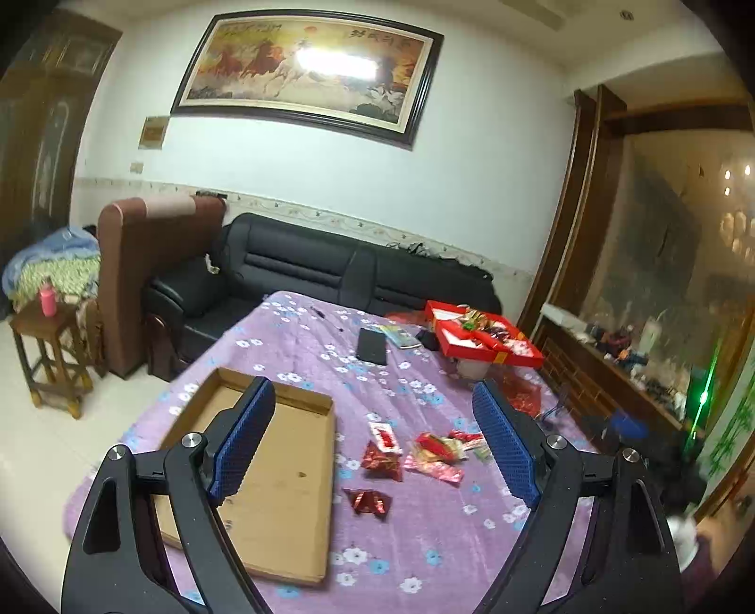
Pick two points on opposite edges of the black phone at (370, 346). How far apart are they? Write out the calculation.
Real size ≈ 7.8 cm
Opposite edges: (357, 345), (386, 348)
Size in pixels = √((386 − 357)² + (348 − 345)²) = 29 px
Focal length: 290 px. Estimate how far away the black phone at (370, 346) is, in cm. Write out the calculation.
Distance from the camera = focal length × real size ÷ size in pixels = 290 × 7.8 ÷ 29 = 78.0 cm
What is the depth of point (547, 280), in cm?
174.4
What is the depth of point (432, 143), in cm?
172.6
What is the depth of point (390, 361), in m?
0.710
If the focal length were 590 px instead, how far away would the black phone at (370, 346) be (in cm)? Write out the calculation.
Distance from the camera = focal length × real size ÷ size in pixels = 590 × 7.8 ÷ 29 = 158.7 cm
